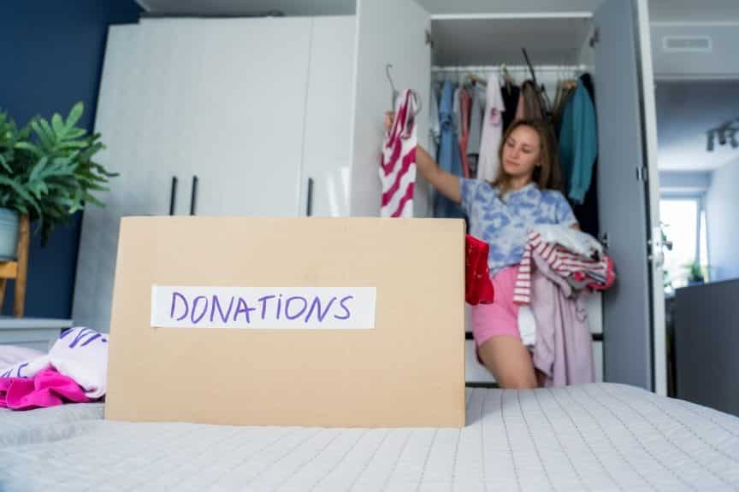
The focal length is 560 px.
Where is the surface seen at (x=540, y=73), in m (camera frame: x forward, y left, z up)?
(2.82, -0.85, 0.86)

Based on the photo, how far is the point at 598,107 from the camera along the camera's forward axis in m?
2.39

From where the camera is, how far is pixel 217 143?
102 inches

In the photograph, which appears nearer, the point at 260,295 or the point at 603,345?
the point at 260,295

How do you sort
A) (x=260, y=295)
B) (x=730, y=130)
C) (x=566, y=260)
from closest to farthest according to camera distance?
(x=260, y=295) → (x=566, y=260) → (x=730, y=130)

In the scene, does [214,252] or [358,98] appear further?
[358,98]

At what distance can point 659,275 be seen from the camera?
1845 millimetres

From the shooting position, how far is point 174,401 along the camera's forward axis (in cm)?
67

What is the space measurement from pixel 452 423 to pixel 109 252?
7.63 feet

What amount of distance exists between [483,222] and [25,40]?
6.47 feet

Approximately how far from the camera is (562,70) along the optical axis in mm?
2727

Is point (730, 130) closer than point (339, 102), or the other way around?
point (339, 102)

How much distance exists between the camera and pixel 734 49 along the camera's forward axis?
117 inches

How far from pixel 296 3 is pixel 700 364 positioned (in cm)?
263

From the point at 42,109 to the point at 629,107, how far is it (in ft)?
7.67

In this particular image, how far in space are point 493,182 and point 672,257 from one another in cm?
456

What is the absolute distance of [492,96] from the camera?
260cm

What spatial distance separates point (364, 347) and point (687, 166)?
21.5 feet

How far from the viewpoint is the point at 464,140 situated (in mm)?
2654

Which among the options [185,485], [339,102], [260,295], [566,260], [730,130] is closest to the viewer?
[185,485]

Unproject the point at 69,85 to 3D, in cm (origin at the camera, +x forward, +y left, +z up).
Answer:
(254, 135, 72)

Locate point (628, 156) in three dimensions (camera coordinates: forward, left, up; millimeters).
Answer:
(2045, -940, 325)

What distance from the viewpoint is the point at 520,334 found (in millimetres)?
1965
